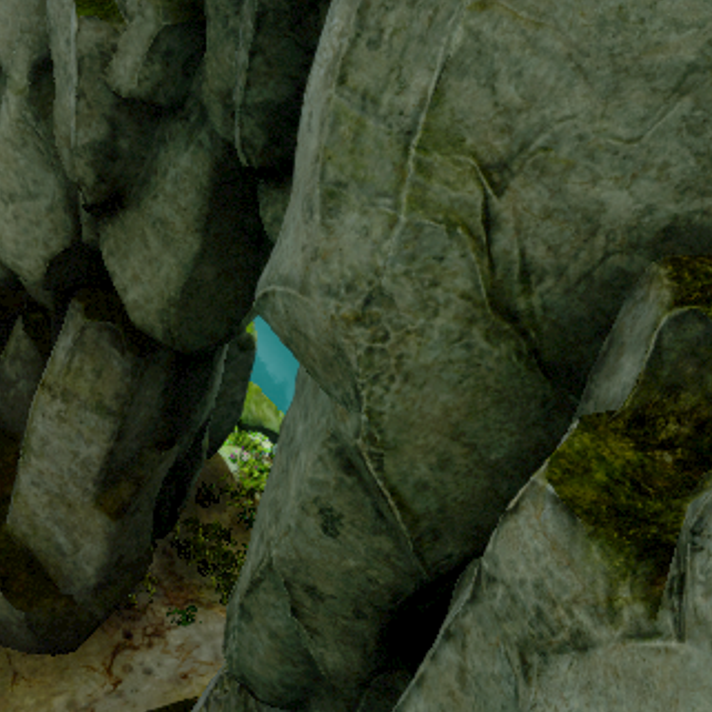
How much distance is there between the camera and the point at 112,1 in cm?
841

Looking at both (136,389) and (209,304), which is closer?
(209,304)

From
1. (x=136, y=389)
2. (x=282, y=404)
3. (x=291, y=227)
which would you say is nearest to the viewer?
(x=291, y=227)

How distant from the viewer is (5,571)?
13043mm

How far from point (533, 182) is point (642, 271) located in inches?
30.0

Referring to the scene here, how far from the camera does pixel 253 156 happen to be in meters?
7.04

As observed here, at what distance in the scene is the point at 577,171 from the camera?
356 centimetres

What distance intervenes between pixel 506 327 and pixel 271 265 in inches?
61.2

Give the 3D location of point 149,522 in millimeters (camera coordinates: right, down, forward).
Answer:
(-4121, 3233, 13948)

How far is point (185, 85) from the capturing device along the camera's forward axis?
27.3 feet

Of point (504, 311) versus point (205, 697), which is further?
point (205, 697)

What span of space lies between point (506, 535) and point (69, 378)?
1069 centimetres

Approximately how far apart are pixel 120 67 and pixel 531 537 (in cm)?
775

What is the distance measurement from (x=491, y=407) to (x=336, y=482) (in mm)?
1114

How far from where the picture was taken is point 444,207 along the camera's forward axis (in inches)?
140

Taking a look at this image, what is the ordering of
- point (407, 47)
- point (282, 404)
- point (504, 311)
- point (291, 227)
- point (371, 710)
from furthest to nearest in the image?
point (282, 404)
point (371, 710)
point (291, 227)
point (504, 311)
point (407, 47)

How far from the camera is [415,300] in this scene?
371 centimetres

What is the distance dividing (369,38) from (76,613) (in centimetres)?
1314

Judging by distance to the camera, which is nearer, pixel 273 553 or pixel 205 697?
pixel 273 553

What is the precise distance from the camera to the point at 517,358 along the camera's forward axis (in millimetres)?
3919

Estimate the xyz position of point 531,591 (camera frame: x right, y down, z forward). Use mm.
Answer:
(649, 884, 2926)

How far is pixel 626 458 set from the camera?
122 inches

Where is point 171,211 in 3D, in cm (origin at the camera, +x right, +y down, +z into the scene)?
(-253, -199, 931)
